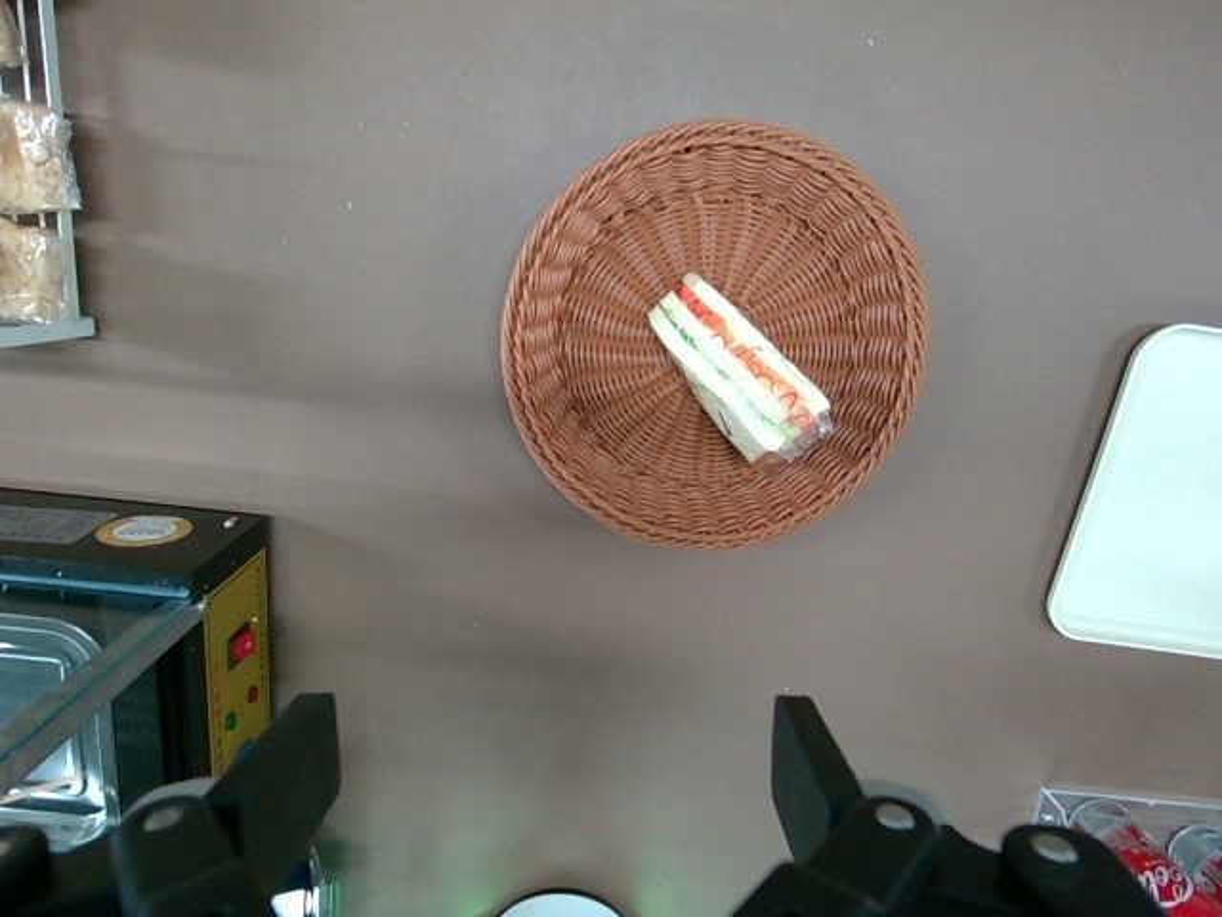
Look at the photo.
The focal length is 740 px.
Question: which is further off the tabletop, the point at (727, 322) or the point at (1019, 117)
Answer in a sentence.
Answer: The one that's higher is the point at (727, 322).

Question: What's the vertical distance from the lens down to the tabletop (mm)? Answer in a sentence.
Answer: The lens's height over the tabletop is 563 millimetres.

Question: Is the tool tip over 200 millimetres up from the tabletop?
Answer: Yes.

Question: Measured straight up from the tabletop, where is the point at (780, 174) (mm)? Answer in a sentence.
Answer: Measured up from the tabletop, the point at (780, 174) is at 32 millimetres.

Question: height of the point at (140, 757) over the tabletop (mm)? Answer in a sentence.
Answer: The point at (140, 757) is 131 millimetres above the tabletop.

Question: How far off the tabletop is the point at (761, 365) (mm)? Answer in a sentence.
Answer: Relative to the tabletop, the height of the point at (761, 365) is 93 millimetres.

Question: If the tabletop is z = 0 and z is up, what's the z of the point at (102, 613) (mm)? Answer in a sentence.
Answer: Relative to the tabletop, the height of the point at (102, 613) is 124 millimetres.

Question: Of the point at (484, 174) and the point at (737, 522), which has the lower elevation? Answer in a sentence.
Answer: Of the point at (484, 174) and the point at (737, 522), the point at (484, 174) is lower.

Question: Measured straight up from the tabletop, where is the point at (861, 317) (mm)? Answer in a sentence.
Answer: The point at (861, 317) is 16 millimetres above the tabletop.

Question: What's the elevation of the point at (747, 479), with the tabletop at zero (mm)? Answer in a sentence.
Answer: The point at (747, 479) is 17 millimetres above the tabletop.

